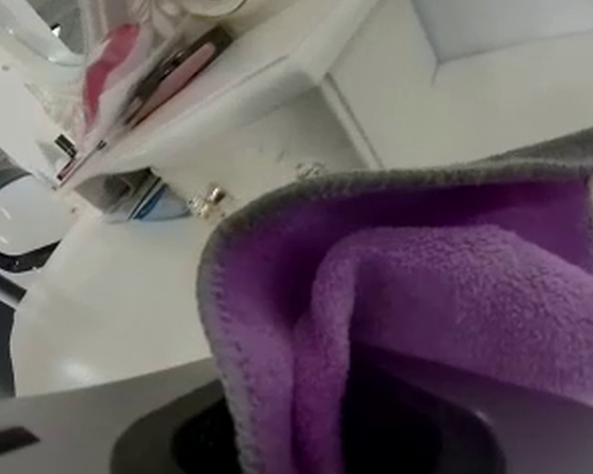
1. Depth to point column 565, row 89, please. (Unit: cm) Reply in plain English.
The distance between the lens and point column 565, row 89 is 11.5 cm.
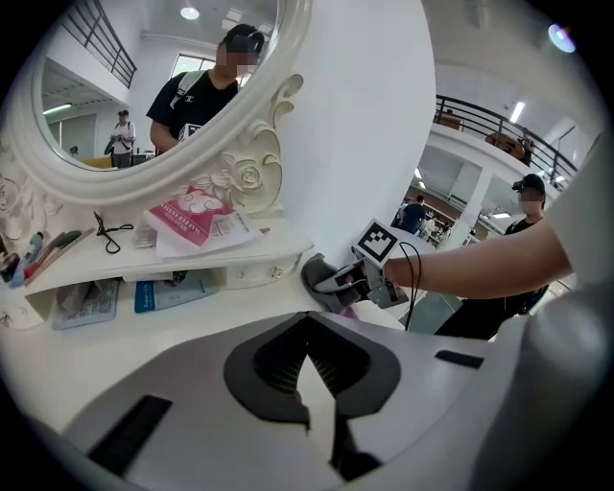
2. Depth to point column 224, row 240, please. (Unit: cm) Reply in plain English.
The distance between the lens and point column 224, row 240 is 19.7 cm.
